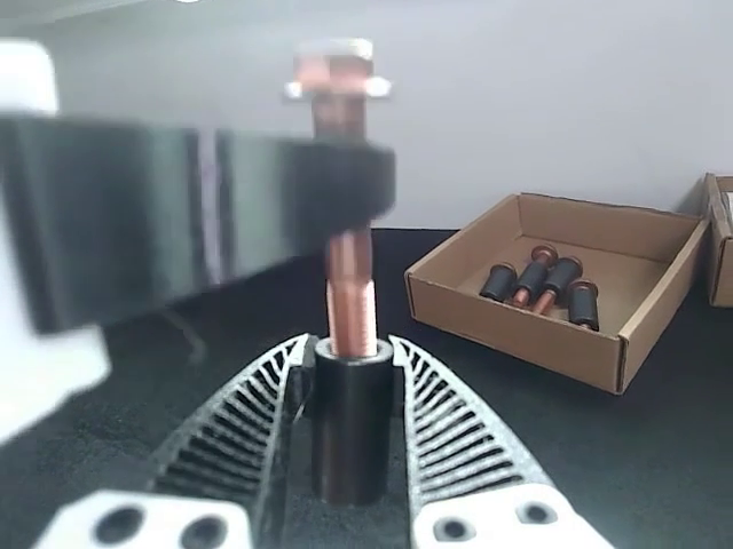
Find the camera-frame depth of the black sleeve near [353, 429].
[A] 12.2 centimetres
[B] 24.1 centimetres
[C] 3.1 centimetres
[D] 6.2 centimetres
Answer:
A
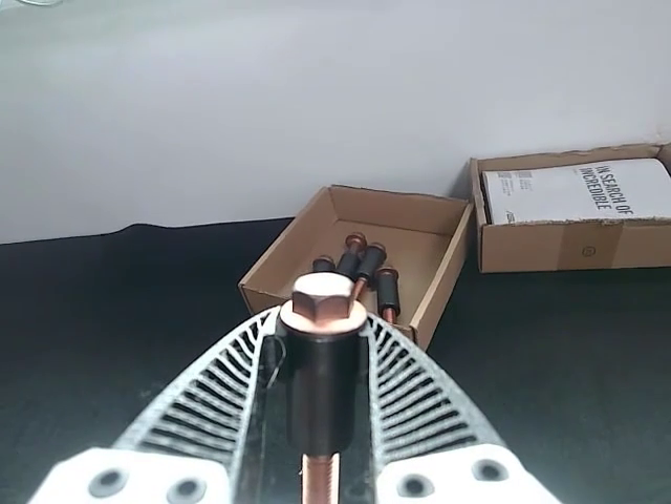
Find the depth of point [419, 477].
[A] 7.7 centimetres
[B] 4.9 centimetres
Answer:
A
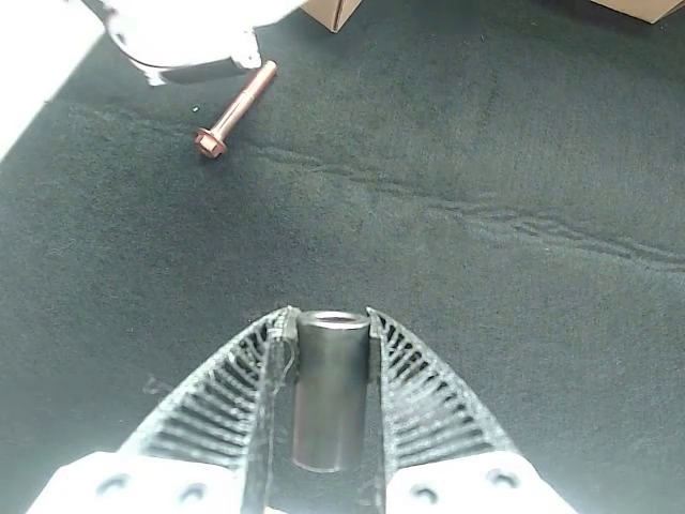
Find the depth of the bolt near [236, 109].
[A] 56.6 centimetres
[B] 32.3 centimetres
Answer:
B
